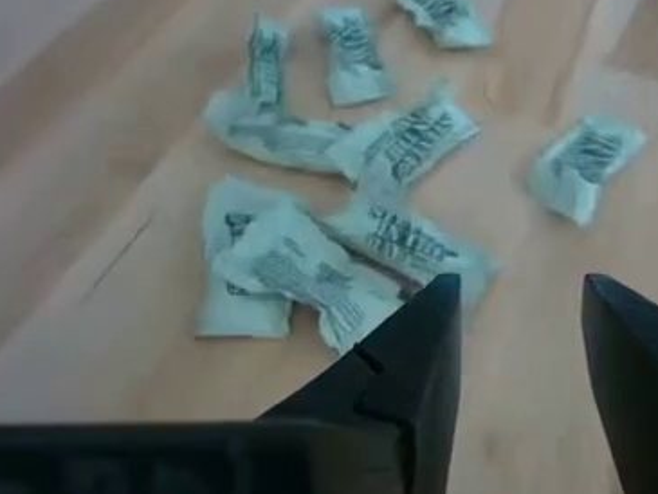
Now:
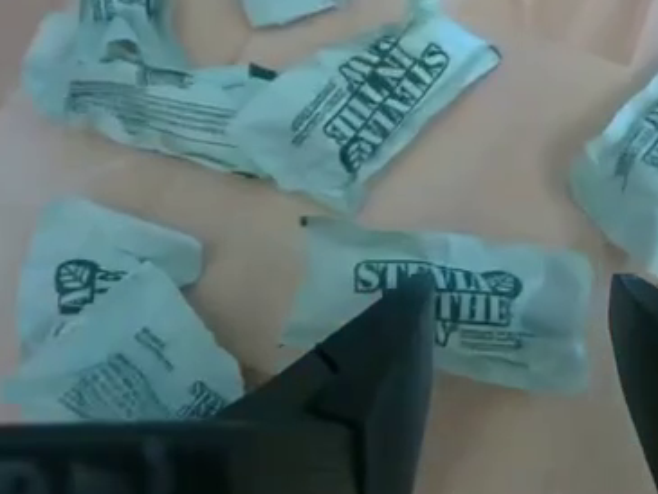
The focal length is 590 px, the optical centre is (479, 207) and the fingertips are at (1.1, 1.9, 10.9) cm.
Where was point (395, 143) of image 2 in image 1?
[424, 166]
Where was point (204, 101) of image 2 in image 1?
[315, 134]
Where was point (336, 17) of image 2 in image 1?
[385, 101]
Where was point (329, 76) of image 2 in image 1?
[385, 127]
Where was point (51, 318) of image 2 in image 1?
[225, 239]
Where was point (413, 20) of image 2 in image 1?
[433, 102]
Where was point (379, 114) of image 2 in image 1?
[415, 149]
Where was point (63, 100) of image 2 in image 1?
[227, 133]
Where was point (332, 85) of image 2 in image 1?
[387, 131]
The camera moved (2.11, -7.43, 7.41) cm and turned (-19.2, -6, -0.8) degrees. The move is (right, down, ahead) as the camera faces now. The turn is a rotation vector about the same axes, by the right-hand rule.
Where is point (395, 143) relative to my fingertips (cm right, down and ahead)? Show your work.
In image 1: (424, 166)
Lens distortion: small
Corrected for the turn = (424, 166) rotated by (19.2, 6, 0.8) degrees = (487, -45)
Parallax in y = -45 - 143 = -188 px
Pixels from centre = -45 - 207 = -252 px
Depth = (focal length * move down - pixels from centre * move ahead) / parallax = (590 * (-7.43) - (-252) * 7.41) / (-188) = (-4383.7 - (-1867.32)) / (-188) = -2516.38 / (-188) = 13.4 cm
Right of the camera = (x - centre x) * depth / focal length = (395 - 479) * 13.4 / 590 = -1.9 cm
Down from the camera = (y - centre y) * depth / focal length = (143 - 207) * 13.4 / 590 = -1.5 cm
Offset = (right, down, depth) - fingertips = (-1.9, -1.5, 13.4) - (1.1, 1.9, 10.9) = (-3.0, -3.4, 2.5) cm
Would closing now pinch that exact spot? no
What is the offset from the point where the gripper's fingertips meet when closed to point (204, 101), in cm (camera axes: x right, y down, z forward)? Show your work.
In image 1: (315, 134)
Lens distortion: small
Corrected for the turn = (315, 134) rotated by (19.2, 6, 0.8) degrees = (369, -82)
Parallax in y = -82 - 101 = -183 px
Pixels from centre = -82 - 207 = -289 px
Depth = (focal length * move down - pixels from centre * move ahead) / parallax = (590 * (-7.43) - (-289) * 7.41) / (-183) = (-4383.7 - (-2141.49)) / (-183) = -2242.21 / (-183) = 12.3 cm
Right of the camera = (x - centre x) * depth / focal length = (204 - 479) * 12.3 / 590 = -5.7 cm
Down from the camera = (y - centre y) * depth / focal length = (101 - 207) * 12.3 / 590 = -2.2 cm
Offset = (right, down, depth) - fingertips = (-5.7, -2.2, 12.3) - (1.1, 1.9, 10.9) = (-6.8, -4.1, 1.4) cm
Would closing now pinch that exact spot? no
